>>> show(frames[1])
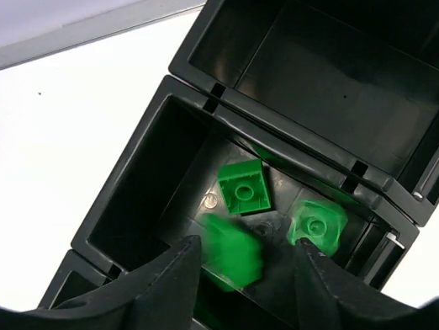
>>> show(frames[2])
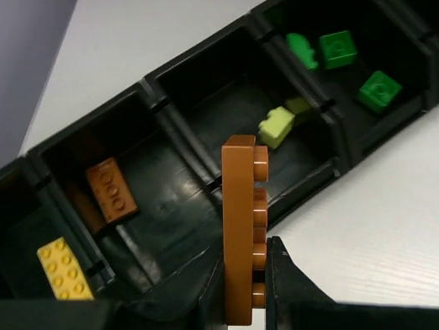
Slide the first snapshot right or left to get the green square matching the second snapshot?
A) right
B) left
A

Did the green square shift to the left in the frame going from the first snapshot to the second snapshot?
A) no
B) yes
A

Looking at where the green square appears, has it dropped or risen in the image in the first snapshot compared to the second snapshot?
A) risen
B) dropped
B

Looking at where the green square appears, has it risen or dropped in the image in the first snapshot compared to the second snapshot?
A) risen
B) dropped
B

